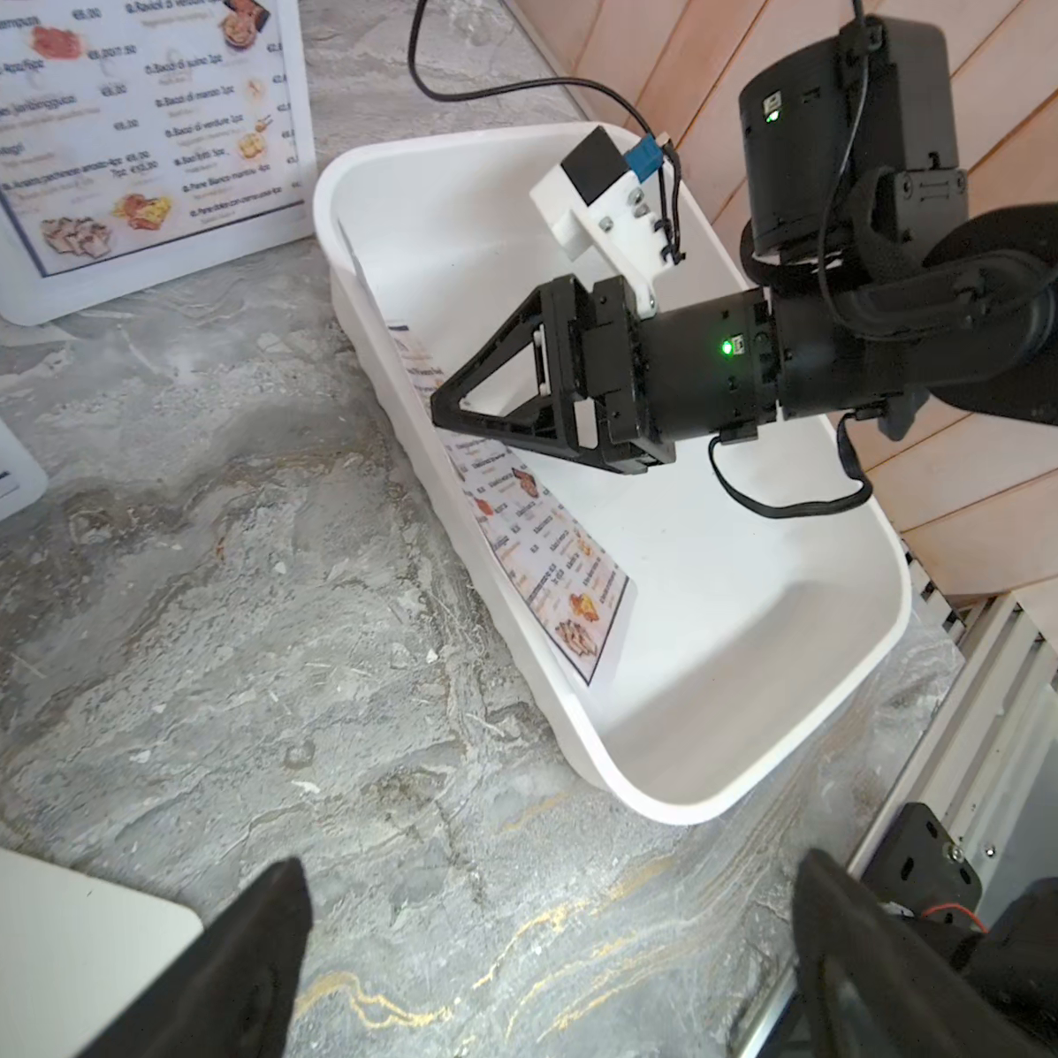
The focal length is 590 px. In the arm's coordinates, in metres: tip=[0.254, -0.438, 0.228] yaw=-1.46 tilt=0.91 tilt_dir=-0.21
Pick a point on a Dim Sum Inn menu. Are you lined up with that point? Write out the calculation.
Dim Sum Inn menu: at (118, 104)
Going straight down, the gripper lands at: (381, 826)
Error right in the picture ≈ -0.142 m
Error up in the picture ≈ 0.261 m
Picture right, in the arm's axes = (cos(yaw), sin(yaw)) = (cos(-1.46), sin(-1.46)) = (0.111, -0.994)
Picture up, in the arm's axes = (-sin(yaw), cos(yaw)) = (0.994, 0.111)
Move = error right × picture right + error up × picture up = -0.142 × (0.111, -0.994) + 0.261 × (0.994, 0.111) = (0.244, 0.170) m
Goal = tip + move = (0.254, -0.438) + (0.244, 0.170) = (0.498, -0.268) m
Distance to move = √(0.244² + 0.170²) = 0.297 m
Lined up (within 0.02 m)? 0.297 ≥ 0.02, so no
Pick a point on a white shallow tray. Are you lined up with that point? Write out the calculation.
White shallow tray: at (767, 616)
Going straight down, the gripper lands at: (381, 826)
Error right in the picture ≈ 0.240 m
Error up in the picture ≈ 0.116 m
Picture right, in the arm's axes = (cos(yaw), sin(yaw)) = (cos(-1.46), sin(-1.46)) = (0.111, -0.994)
Picture up, in the arm's axes = (-sin(yaw), cos(yaw)) = (0.994, 0.111)
Move = error right × picture right + error up × picture up = 0.240 × (0.111, -0.994) + 0.116 × (0.994, 0.111) = (0.142, -0.226) m
Goal = tip + move = (0.254, -0.438) + (0.142, -0.226) = (0.396, -0.664) m
Distance to move = √(0.142² + (-0.226)²) = 0.267 m
Lined up (within 0.02 m)? 0.267 ≥ 0.02, so no
